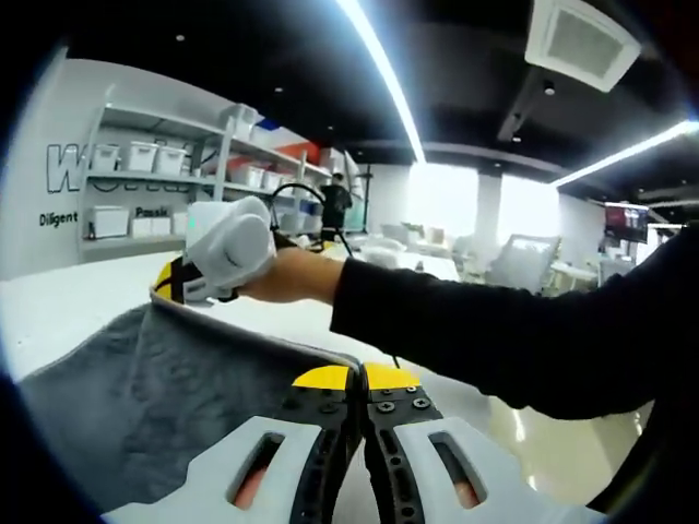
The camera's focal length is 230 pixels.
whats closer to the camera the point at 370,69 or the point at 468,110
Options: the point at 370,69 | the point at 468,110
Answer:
the point at 370,69
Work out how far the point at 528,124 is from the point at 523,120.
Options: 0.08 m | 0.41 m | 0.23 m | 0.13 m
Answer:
0.23 m
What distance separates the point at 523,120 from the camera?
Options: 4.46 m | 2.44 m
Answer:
2.44 m
